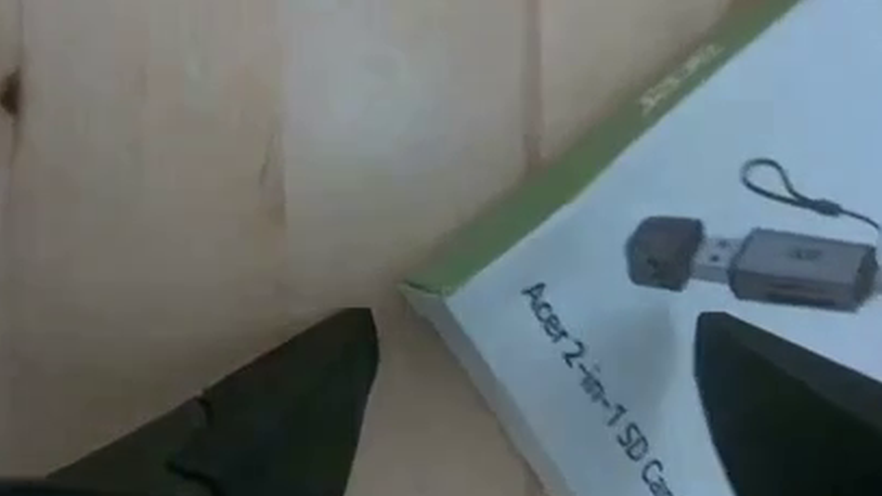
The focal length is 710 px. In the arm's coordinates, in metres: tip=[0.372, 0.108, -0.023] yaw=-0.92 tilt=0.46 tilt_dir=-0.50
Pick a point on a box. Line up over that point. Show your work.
Box: at (776, 198)
Spot straight below the gripper: (531, 334)
Gap right in the picture ≈ 0.036 m
Gap up in the picture ≈ 0.021 m
Picture right, in the arm's axes = (cos(yaw), sin(yaw)) = (cos(-0.92), sin(-0.92)) = (0.606, -0.796)
Picture up, in the arm's axes = (-sin(yaw), cos(yaw)) = (0.796, 0.606)
Move = gap right × picture right + gap up × picture up = 0.036 × (0.606, -0.796) + 0.021 × (0.796, 0.606) = (0.039, -0.016) m
Target = tip + move = (0.372, 0.108) + (0.039, -0.016) = (0.411, 0.092) m
Distance to move = √(0.039² + (-0.016)²) = 0.042 m
Lined up to begin with (within 0.02 m)? 0.042 ≥ 0.02, so no
